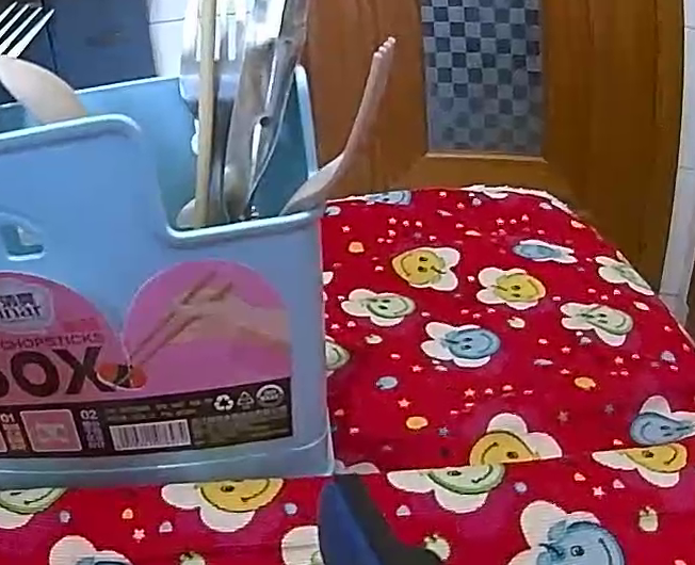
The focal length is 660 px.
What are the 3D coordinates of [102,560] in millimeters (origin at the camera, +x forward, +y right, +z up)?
(181, -73, -88)

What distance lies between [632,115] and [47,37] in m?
1.149

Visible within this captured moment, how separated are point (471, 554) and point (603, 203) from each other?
4.315ft

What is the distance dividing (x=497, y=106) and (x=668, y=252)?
0.513 meters

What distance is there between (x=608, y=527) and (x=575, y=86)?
124.3 cm

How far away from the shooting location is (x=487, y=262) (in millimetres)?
375

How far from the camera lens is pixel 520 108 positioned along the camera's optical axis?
1313 mm

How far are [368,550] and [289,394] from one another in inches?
4.66

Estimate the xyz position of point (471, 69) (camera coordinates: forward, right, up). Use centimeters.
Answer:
(129.4, 27.5, 43.1)

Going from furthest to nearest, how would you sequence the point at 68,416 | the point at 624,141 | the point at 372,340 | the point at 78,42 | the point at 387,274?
the point at 624,141 → the point at 78,42 → the point at 387,274 → the point at 372,340 → the point at 68,416

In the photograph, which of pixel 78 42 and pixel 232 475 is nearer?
pixel 232 475

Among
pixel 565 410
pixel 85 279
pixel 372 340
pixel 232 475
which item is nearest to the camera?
pixel 85 279

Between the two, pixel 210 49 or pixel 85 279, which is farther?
pixel 210 49

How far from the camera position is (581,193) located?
1364 mm

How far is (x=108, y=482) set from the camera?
0.689 ft

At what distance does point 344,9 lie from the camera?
1263 millimetres

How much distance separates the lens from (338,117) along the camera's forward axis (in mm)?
1377

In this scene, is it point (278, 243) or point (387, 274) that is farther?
point (387, 274)

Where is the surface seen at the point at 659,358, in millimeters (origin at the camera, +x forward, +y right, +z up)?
(290, 154, -33)

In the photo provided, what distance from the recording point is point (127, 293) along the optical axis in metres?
0.181

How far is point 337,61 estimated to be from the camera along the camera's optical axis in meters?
1.320

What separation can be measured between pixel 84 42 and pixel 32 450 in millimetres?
1090

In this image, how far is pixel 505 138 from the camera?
135.0 cm
